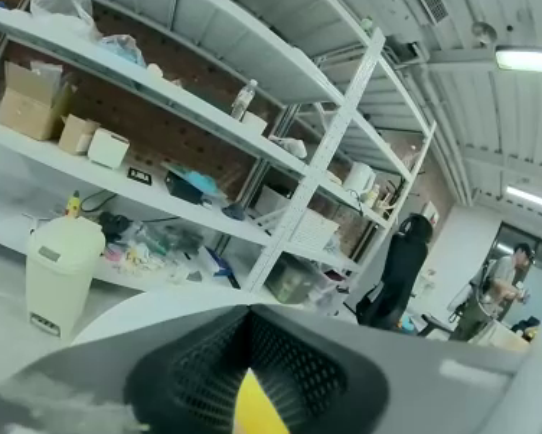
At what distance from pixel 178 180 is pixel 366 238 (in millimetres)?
2277

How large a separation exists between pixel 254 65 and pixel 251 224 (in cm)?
90.8

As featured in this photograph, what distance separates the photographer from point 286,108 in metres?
1.498

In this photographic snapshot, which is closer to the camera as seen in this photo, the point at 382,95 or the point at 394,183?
the point at 382,95

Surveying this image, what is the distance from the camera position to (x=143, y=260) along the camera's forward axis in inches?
37.30

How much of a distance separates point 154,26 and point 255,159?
1124 millimetres

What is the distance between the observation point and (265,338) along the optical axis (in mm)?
100

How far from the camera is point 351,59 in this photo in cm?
122.5

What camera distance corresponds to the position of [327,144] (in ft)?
3.581

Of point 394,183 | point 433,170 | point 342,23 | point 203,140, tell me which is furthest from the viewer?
point 433,170

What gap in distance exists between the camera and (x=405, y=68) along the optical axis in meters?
1.706

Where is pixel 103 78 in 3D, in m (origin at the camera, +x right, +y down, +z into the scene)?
(-0.968, -0.803, 0.898)

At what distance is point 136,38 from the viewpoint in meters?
0.904

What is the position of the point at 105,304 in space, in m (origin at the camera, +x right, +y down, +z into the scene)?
(-0.726, 0.418, 0.795)

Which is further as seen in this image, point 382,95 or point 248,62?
point 382,95

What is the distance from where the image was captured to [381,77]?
1204 millimetres

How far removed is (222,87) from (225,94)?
5.3cm
